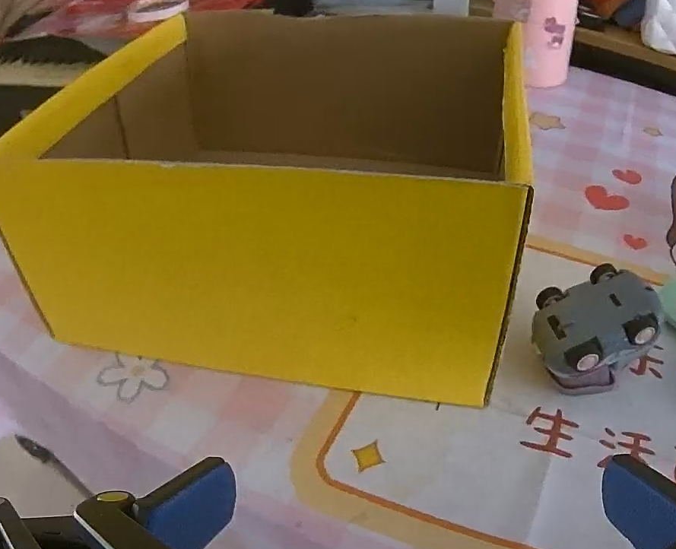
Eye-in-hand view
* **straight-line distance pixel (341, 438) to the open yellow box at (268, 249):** 9 cm
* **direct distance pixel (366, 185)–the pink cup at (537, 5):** 41 cm
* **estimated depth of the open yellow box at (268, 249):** 21 cm
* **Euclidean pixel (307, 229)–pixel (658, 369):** 19 cm
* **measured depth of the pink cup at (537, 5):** 47 cm
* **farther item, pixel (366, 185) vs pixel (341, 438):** pixel (341, 438)
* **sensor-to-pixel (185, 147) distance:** 42 cm
